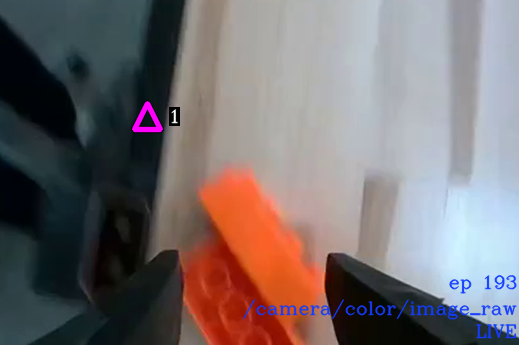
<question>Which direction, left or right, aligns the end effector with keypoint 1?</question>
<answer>left</answer>
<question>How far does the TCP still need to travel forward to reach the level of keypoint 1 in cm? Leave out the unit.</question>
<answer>14</answer>
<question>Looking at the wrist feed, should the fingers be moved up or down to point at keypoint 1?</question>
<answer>up</answer>
